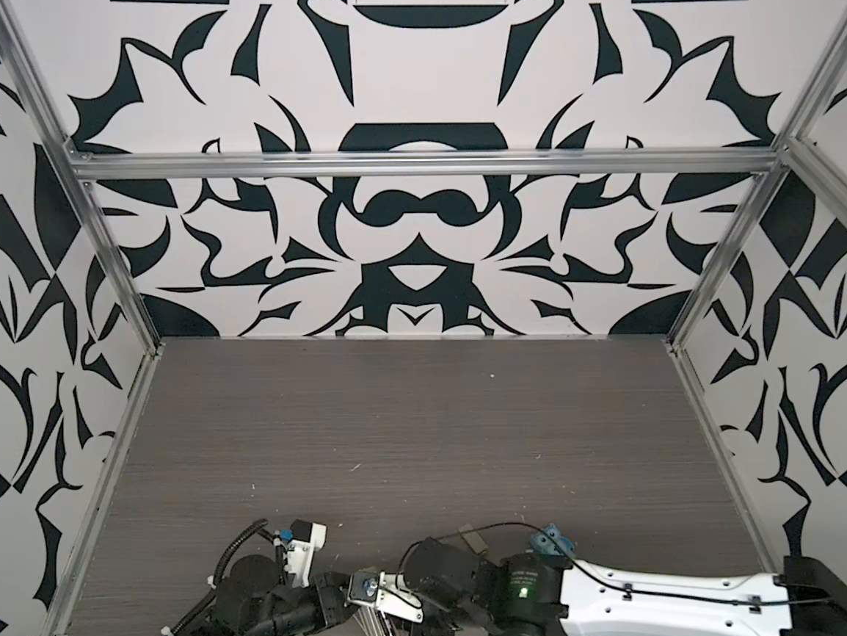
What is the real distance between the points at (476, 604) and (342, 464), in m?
0.508
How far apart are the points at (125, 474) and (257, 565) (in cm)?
54.2
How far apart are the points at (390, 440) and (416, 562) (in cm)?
48.6
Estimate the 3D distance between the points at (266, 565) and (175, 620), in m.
0.125
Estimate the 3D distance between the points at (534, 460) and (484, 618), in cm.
52.3
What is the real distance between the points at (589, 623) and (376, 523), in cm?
49.6
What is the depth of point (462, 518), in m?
0.966
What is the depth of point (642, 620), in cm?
48.5
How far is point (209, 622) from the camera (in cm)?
65.6
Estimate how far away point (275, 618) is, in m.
0.686
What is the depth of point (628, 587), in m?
0.500
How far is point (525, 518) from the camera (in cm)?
96.4
